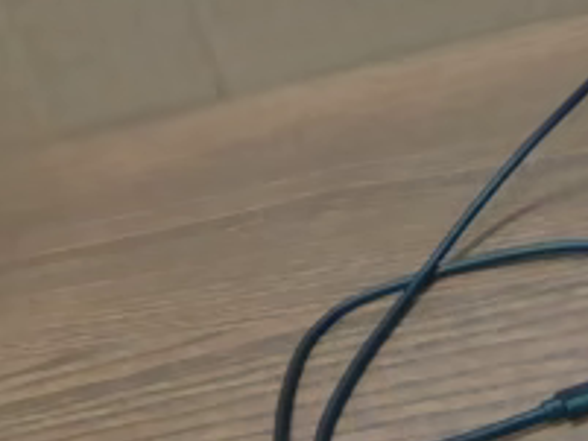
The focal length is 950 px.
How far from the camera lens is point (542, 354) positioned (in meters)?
0.369

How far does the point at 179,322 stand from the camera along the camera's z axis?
0.451 meters

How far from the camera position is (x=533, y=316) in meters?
0.387

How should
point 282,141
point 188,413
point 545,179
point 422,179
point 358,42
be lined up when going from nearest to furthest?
point 188,413, point 545,179, point 422,179, point 282,141, point 358,42

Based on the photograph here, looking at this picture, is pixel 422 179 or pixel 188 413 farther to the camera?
pixel 422 179

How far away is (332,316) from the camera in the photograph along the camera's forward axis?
42.1 centimetres

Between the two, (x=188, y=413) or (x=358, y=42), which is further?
(x=358, y=42)

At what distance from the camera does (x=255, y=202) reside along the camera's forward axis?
52.4cm

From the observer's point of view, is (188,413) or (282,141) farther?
(282,141)

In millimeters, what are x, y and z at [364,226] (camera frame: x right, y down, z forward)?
(33, 2, 474)

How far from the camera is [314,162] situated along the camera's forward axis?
543mm

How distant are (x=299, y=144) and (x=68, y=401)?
0.704 ft

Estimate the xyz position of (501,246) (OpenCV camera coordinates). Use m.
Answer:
(0.090, 0.010, 0.430)

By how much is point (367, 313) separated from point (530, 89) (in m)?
0.192

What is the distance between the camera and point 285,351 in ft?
1.356

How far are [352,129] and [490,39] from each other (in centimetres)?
11.9

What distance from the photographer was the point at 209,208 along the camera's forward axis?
0.533 metres

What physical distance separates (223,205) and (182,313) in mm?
92

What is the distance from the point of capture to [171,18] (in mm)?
632

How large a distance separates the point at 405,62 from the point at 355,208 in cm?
16.4

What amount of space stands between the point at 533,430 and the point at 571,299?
0.224 ft

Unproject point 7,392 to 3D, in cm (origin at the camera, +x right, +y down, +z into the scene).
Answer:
(-13.5, 8.1, 44.7)

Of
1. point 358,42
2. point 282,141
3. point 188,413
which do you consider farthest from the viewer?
point 358,42
